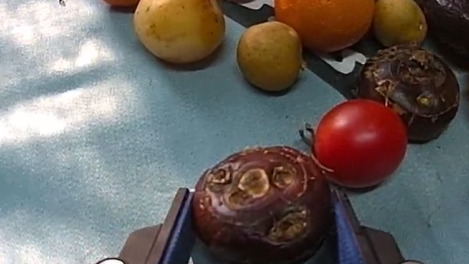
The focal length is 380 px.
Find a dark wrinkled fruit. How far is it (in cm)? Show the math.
Pixel: (264, 204)
Edges: (203, 241), (326, 180)
Apparent size = sqrt((326 - 203)^2 + (241 - 180)^2) = 137 px
True size: about 4.1 cm
Depth = focal length * true size / apparent size = 380 * 4.1 / 137 = 11.4 cm
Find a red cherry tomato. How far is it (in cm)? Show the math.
Pixel: (361, 139)
Edges: (325, 168), (397, 115)
Apparent size = sqrt((397 - 325)^2 + (168 - 115)^2) = 89 px
True size: about 3.0 cm
Depth = focal length * true size / apparent size = 380 * 3.0 / 89 = 12.8 cm
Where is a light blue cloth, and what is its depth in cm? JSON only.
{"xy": [8, 117], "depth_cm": 14.5}
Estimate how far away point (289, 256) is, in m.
0.10
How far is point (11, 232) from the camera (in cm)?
11.5
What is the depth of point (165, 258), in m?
0.08
